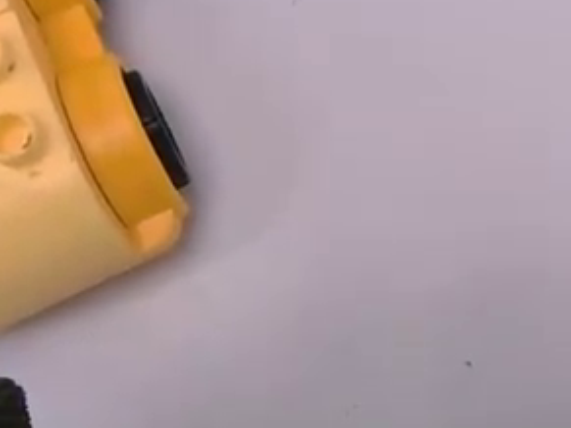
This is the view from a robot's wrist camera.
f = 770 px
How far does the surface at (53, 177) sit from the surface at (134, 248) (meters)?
My estimate is 0.022 m.

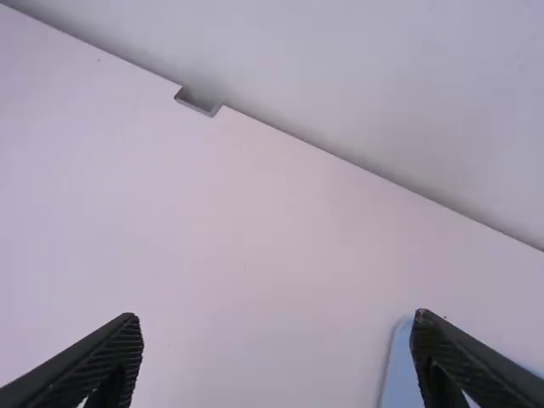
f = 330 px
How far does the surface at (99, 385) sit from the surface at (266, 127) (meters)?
My estimate is 0.445 m.

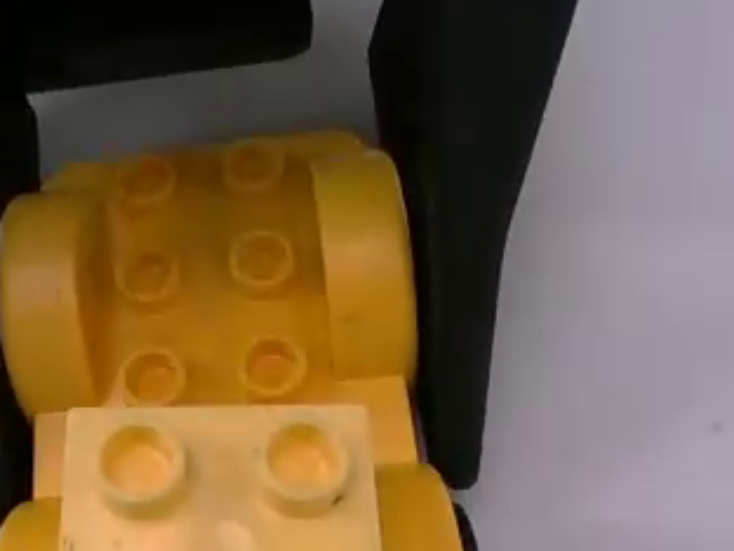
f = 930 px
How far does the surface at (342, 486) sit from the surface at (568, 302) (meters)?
My estimate is 0.071 m.

